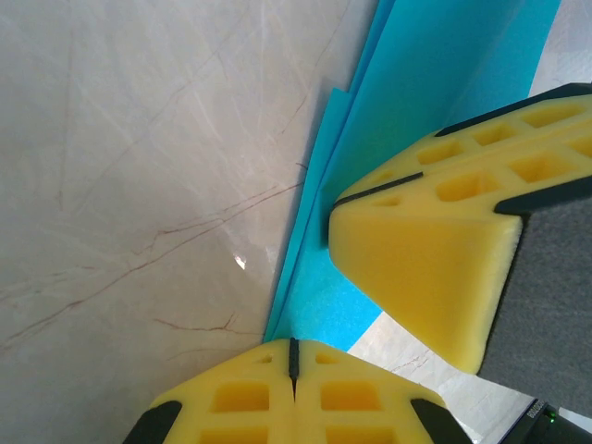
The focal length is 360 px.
Operator: What forward advance puts the fingertips level with the paper at 407,102? I need it in mm. Return JSON.
Robot: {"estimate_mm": 28}
Operator: how to center the jaws on the paper at 407,102? left or right, up or down, how much
I need it in mm. Return JSON. Positive means right and down.
Robot: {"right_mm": 29, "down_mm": -60}
